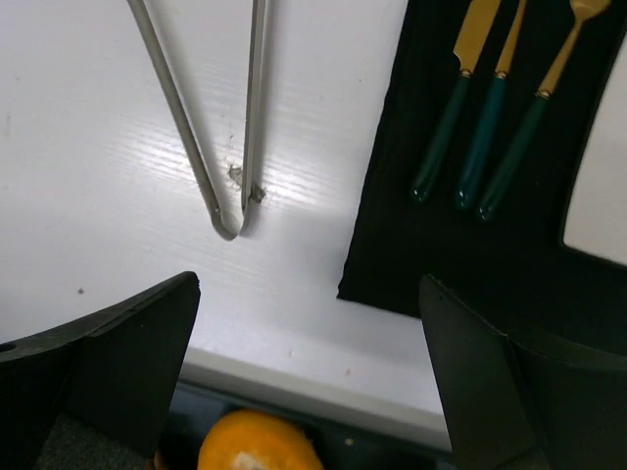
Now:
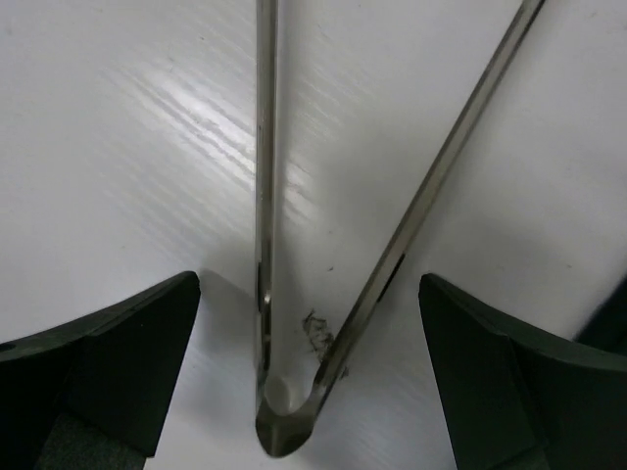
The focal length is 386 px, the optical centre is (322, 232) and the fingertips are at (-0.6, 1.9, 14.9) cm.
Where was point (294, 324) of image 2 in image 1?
[224, 177]
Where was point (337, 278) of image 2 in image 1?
[237, 140]
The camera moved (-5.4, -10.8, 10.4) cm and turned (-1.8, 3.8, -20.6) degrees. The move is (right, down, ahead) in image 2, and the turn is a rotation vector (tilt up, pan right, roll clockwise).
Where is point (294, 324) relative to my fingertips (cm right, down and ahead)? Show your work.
Same point in image 1: (224, 177)
Lens distortion: small
Corrected for the turn = (224, 177) rotated by (1.8, -3.8, 20.6) degrees = (225, 127)
Disparity in y = 127 - 324 = -197 px
Pixels from centre = 127 - 232 = -105 px
Depth = (focal length * move down - pixels from centre * move ahead) / disparity = (386 * (-10.8) - (-105) * 10.4) / (-197) = (-4168.8 - (-1092)) / (-197) = -3076.8 / (-197) = 15.6 cm
Right of the camera = (x - centre x) * depth / focal length = (294 - 322) * 15.6 / 386 = -1.1 cm
Down from the camera = (y - centre y) * depth / focal length = (324 - 232) * 15.6 / 386 = 3.7 cm
Offset = (right, down, depth) - fingertips = (-1.1, 3.7, 15.6) - (-0.6, 1.9, 14.9) = (-0.5, 1.8, 0.7) cm
Between the fingers? maybe
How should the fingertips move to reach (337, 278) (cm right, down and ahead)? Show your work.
Same point in image 1: (237, 140)
Lens distortion: small
Corrected for the turn = (237, 140) rotated by (1.8, -3.8, 20.6) degrees = (251, 97)
Disparity in y = 97 - 278 = -181 px
Pixels from centre = 97 - 232 = -135 px
Depth = (focal length * move down - pixels from centre * move ahead) / disparity = (386 * (-10.8) - (-135) * 10.4) / (-181) = (-4168.8 - (-1404)) / (-181) = -2764.8 / (-181) = 15.3 cm
Right of the camera = (x - centre x) * depth / focal length = (337 - 322) * 15.3 / 386 = 0.6 cm
Down from the camera = (y - centre y) * depth / focal length = (278 - 232) * 15.3 / 386 = 1.8 cm
Offset = (right, down, depth) - fingertips = (0.6, 1.8, 15.3) - (-0.6, 1.9, 14.9) = (1.2, -0.1, 0.4) cm
Between the fingers? yes
